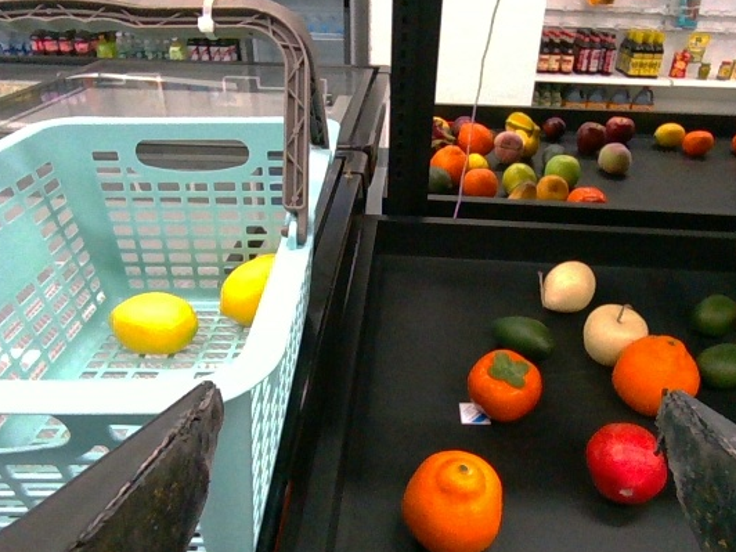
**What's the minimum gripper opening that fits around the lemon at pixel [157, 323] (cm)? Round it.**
7

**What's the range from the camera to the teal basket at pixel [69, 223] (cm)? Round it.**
51

